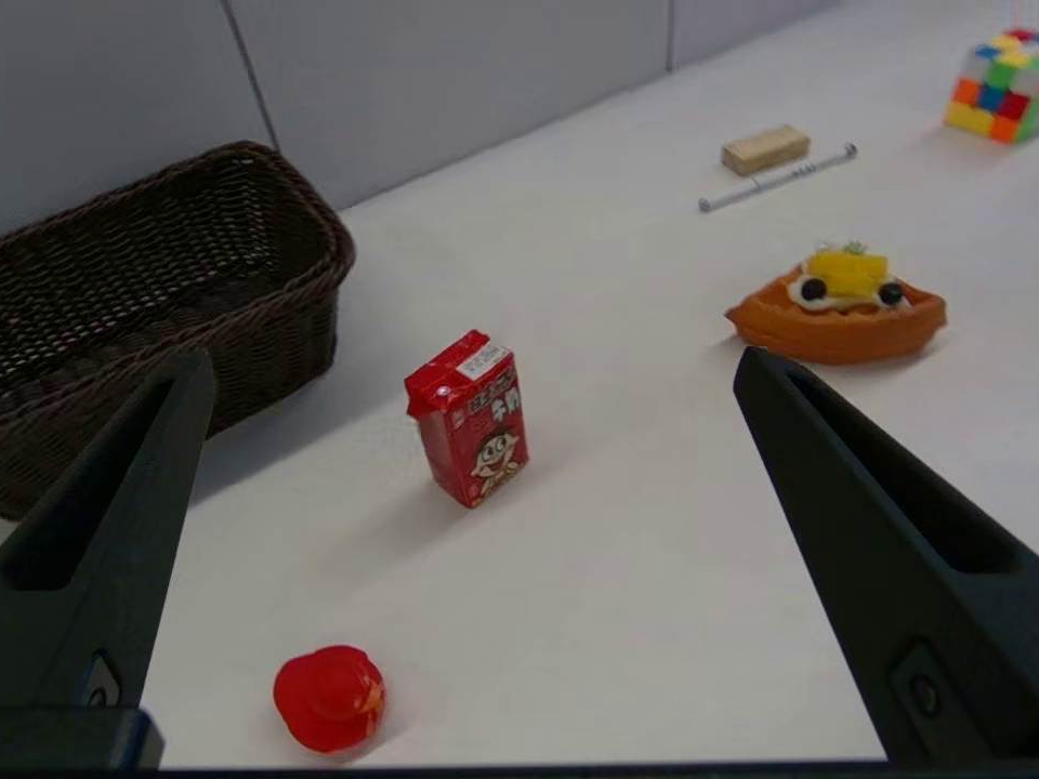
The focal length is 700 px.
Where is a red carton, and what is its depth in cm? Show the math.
Position in the image: (470, 421)
Opposite edges: (421, 439), (520, 399)
Size in the image = √((520 − 421)² + (439 − 399)²) = 107 px
True size ≈ 5.5 cm
Distance = focal length × true size / size in the image = 700 × 5.5 / 107 = 36.0 cm
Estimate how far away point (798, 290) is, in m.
0.399
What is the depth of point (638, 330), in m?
0.460
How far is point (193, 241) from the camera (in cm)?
53.3
